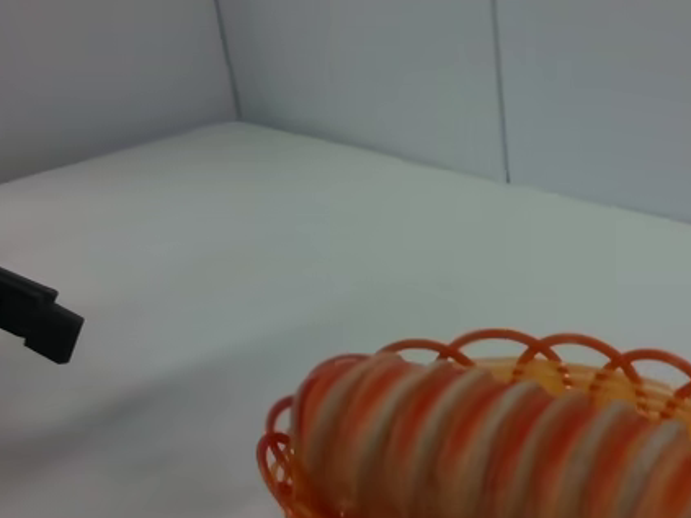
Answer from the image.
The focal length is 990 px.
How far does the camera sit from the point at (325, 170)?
787 mm

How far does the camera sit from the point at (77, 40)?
899 mm

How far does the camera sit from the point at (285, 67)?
893 mm

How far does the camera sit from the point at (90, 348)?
540 mm

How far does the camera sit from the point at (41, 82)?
892 mm

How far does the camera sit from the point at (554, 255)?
556 mm

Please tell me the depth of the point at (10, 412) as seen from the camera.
485 mm

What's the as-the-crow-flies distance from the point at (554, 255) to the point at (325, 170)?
276 mm

